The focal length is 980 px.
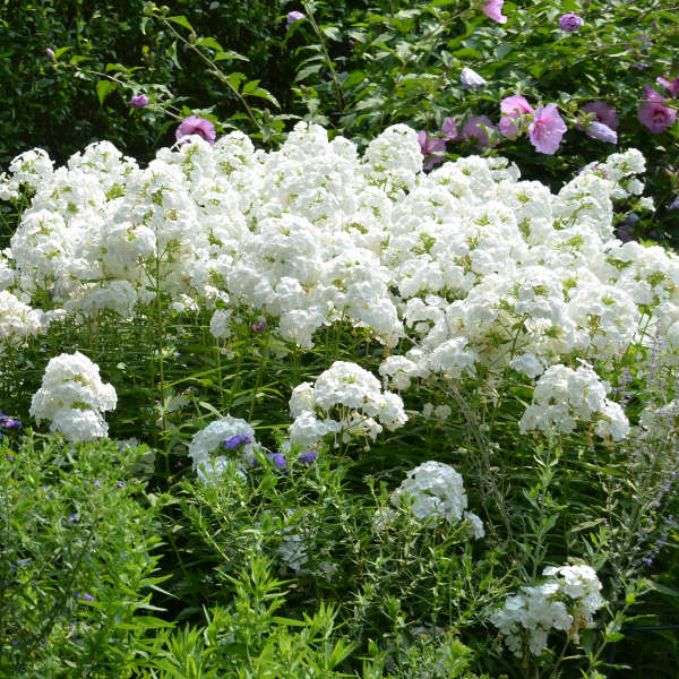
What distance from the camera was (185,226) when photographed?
3.09m

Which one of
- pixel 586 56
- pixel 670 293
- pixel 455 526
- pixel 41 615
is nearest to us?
pixel 41 615

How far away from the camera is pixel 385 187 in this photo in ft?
14.4

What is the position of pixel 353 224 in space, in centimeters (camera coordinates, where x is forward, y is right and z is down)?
(389, 6, -46)

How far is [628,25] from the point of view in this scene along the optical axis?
6523mm

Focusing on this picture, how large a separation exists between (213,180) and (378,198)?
71 centimetres

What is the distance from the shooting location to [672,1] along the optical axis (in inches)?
245

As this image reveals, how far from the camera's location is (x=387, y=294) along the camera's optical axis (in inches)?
142

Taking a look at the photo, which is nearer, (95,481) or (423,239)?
(95,481)

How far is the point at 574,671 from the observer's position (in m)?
2.95

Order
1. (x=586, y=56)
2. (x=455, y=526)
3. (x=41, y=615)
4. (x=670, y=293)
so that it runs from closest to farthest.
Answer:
(x=41, y=615) → (x=455, y=526) → (x=670, y=293) → (x=586, y=56)

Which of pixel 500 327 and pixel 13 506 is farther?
pixel 500 327

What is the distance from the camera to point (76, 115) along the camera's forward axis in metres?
8.11

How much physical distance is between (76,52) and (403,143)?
4.27 metres

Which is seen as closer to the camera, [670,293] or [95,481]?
[95,481]

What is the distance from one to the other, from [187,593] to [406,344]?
4.91ft

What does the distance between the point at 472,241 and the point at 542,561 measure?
1.11 metres

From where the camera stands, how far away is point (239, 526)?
8.25 ft

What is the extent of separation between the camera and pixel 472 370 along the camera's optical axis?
305 centimetres

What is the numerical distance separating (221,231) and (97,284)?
58cm

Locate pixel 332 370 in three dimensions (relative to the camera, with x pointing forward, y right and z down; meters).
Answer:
(2.86, -0.02, 0.09)

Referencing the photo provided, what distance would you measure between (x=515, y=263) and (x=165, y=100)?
15.4 feet

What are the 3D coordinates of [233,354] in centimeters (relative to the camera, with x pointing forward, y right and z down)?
(347, -37, 5)
